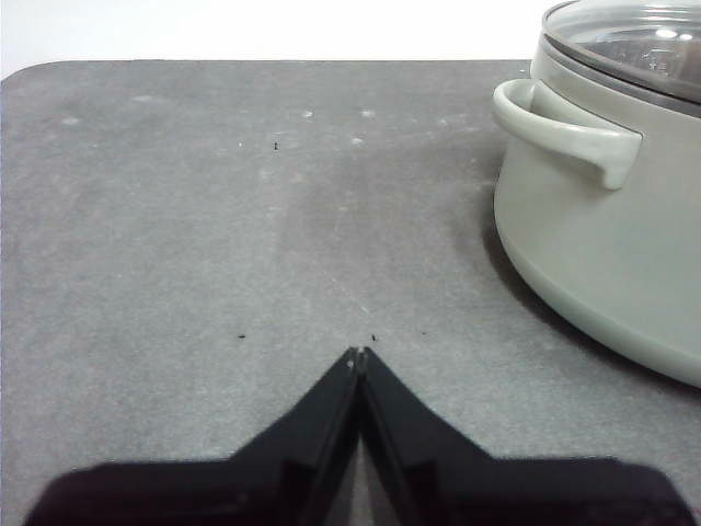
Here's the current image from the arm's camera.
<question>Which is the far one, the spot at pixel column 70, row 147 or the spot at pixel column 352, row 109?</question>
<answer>the spot at pixel column 352, row 109</answer>
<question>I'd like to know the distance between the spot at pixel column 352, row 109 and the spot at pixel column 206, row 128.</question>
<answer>6.1in</answer>
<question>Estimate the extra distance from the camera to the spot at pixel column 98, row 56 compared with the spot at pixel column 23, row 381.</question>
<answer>17.1in</answer>
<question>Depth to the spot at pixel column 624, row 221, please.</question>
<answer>8.4in</answer>
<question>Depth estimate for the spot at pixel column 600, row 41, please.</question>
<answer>12.4in</answer>
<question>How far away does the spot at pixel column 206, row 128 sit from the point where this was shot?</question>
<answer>19.3in</answer>
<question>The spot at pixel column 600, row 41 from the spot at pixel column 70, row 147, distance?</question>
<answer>17.2in</answer>
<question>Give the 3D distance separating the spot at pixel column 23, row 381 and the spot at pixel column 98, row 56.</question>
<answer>23.0in</answer>
